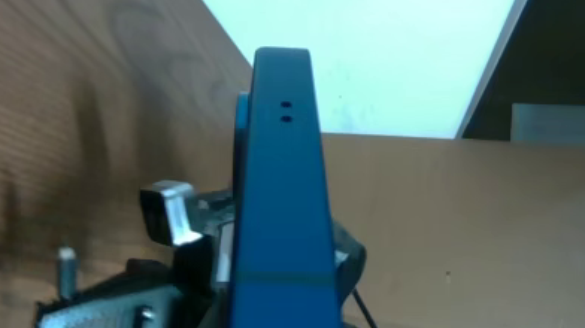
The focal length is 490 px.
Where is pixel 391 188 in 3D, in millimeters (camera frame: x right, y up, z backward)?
(214, -54, -1076)

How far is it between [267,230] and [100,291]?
259 mm

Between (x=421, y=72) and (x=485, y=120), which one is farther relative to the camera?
(x=485, y=120)

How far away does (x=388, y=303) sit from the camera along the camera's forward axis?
1022mm

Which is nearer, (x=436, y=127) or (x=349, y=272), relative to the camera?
(x=349, y=272)

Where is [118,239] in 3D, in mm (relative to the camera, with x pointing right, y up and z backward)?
(-165, -71, -450)

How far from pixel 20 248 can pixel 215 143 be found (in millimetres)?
366

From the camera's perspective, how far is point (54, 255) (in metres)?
0.362

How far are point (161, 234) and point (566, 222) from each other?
0.904 metres

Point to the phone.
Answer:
(278, 248)

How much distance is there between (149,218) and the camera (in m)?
0.339

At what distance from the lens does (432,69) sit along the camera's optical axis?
0.730 meters

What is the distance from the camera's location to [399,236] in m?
1.048

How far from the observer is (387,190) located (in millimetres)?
1078

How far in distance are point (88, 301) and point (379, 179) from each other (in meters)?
0.860

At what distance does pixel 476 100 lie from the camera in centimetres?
84.2

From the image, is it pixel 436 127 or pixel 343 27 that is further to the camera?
pixel 436 127

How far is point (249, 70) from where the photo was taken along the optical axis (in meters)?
0.795
